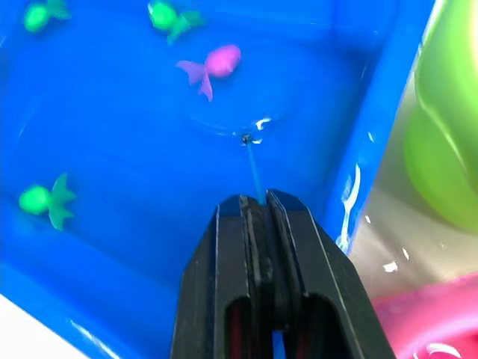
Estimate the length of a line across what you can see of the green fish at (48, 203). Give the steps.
Actual span ≈ 2.9 cm
Edge pixels: (42, 186), (59, 230)
Span in the image = √((59 - 42)² + (230 - 186)²) = 47 px
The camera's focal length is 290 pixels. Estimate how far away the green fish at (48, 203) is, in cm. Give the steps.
Depth = focal length × actual span / span in the image = 290 × 2.9 / 47 = 17.9 cm
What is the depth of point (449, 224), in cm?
14.2
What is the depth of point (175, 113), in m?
0.17
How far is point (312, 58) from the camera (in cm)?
15.9
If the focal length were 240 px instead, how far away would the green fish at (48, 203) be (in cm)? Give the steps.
Depth = focal length × actual span / span in the image = 240 × 2.9 / 47 = 14.8 cm
